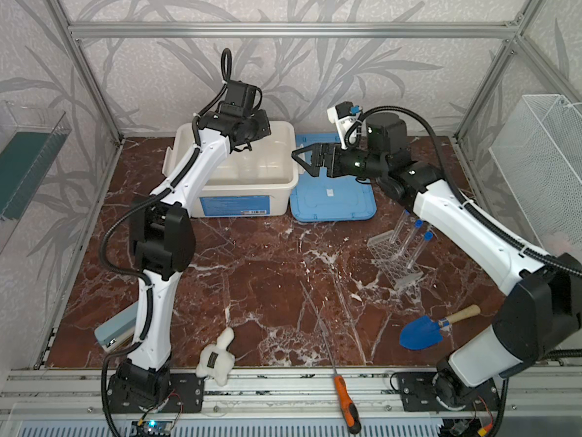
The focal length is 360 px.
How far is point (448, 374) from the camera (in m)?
0.67
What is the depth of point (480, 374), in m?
0.59
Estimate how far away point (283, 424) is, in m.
0.72
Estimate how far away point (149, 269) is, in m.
0.60
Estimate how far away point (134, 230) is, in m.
0.58
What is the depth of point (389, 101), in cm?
119.7
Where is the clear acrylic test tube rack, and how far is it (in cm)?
(388, 249), 94.4 cm
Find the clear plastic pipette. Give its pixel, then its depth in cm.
(322, 325), 84.0 cm
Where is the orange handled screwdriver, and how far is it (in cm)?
(350, 413), 70.6 cm
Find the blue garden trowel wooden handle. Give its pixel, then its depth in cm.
(422, 332), 84.1 cm
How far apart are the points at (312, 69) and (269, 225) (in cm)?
48.4
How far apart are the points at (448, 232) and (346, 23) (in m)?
0.65
